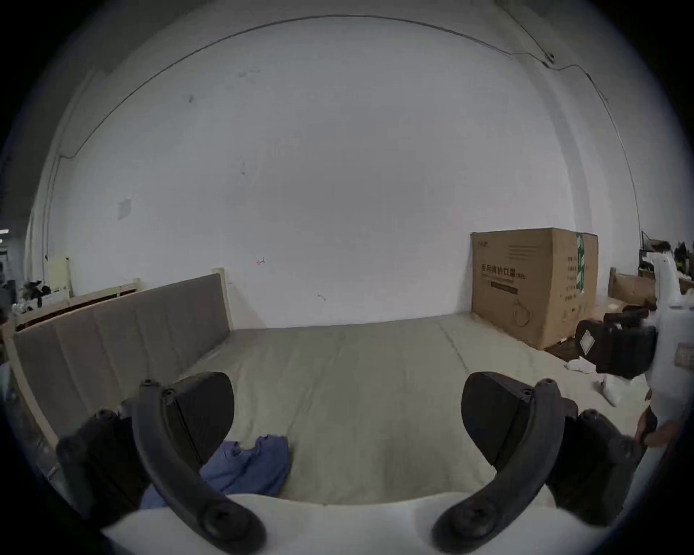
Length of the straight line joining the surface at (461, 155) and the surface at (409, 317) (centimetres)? 106.8 centimetres or so.
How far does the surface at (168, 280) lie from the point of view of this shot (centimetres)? Maybe 110.1 centimetres.
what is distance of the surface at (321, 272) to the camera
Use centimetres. Close to 111.7 centimetres.
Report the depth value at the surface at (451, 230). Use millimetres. Somewhere near 1088 millimetres.
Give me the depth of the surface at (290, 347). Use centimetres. That's 88.6 centimetres.
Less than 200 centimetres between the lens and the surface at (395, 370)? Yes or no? yes
